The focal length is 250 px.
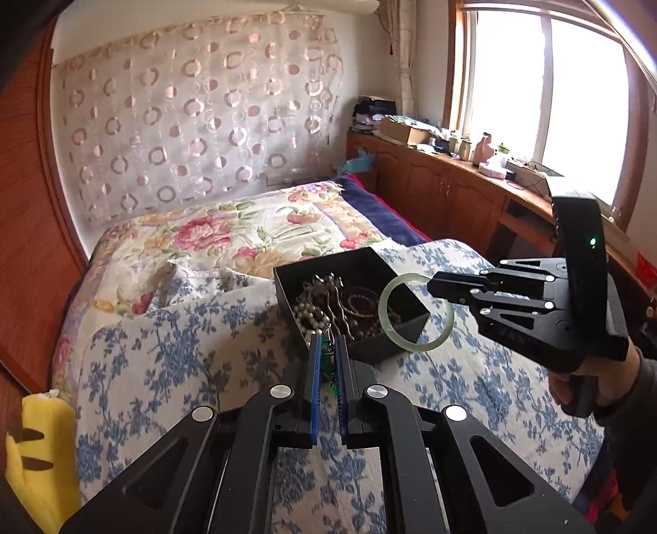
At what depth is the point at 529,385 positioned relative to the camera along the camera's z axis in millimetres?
219

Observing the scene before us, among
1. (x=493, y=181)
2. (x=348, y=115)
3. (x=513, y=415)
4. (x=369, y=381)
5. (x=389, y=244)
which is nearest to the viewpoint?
(x=369, y=381)

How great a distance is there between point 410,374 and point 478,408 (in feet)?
0.295

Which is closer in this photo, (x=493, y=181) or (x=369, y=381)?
(x=369, y=381)

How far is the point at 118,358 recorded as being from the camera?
22.8 centimetres

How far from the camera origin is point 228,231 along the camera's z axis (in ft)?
3.315

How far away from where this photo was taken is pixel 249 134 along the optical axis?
65.28 inches

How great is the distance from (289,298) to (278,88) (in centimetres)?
193.5

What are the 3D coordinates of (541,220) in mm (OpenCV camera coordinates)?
(1068, -295, 903)

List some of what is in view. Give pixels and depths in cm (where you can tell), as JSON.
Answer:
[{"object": "blue-flowered bedspread", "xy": [173, 361], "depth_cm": 23.9}, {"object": "rose-patterned quilt", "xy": [230, 234], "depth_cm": 99.3}, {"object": "black box", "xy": [403, 330]}, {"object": "pale green bangle", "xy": [415, 312]}, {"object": "yellow plush toy", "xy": [37, 452]}, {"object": "green-stoned necklace", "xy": [327, 349]}]

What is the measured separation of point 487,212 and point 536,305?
130.5 centimetres

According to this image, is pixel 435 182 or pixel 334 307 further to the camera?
pixel 435 182

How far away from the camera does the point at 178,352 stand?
0.249 meters

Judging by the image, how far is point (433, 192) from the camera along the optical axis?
1447 millimetres

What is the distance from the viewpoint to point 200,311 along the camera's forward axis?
0.300 meters

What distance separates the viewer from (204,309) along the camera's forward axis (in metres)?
0.304

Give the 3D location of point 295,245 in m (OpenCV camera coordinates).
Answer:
(-0.122, -0.128, 0.938)

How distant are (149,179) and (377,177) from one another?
5.912 ft
